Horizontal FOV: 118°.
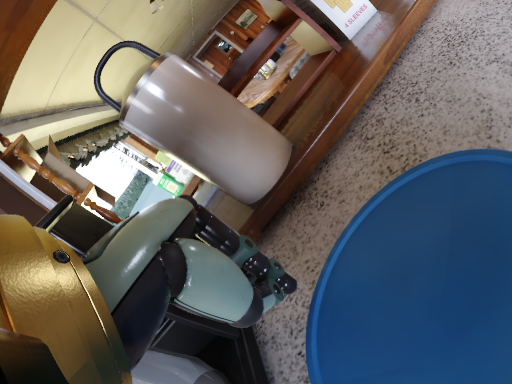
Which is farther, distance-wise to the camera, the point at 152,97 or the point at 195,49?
the point at 195,49

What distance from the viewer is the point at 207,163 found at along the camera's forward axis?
13.39 inches

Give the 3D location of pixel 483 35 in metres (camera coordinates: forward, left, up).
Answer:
(0.186, -0.307, 0.211)

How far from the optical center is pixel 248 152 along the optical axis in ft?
1.117

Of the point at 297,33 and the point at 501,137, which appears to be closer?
the point at 501,137

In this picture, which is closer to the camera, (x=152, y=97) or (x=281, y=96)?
(x=152, y=97)

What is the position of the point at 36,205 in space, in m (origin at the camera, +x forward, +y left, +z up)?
(0.455, 0.551, -0.034)

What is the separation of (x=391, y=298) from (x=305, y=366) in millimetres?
156

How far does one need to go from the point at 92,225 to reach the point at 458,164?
0.328 metres

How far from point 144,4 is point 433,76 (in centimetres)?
278.5

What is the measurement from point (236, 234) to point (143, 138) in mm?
273

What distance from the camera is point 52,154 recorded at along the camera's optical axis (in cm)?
64.8

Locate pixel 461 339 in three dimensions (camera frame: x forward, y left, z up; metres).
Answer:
(0.060, -0.078, -0.056)

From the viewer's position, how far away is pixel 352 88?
332 millimetres

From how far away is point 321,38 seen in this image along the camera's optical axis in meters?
0.438

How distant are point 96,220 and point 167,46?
490.3 centimetres

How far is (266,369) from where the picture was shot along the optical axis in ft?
0.751

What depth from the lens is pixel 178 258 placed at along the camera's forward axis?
0.243 ft

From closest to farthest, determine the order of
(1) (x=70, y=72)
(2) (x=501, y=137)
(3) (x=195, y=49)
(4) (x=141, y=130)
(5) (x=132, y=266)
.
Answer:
(5) (x=132, y=266)
(2) (x=501, y=137)
(4) (x=141, y=130)
(1) (x=70, y=72)
(3) (x=195, y=49)

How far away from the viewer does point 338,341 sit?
0.105m

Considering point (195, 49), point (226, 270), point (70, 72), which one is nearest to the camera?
point (226, 270)

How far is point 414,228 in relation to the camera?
0.349ft

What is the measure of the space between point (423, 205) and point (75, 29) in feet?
6.949
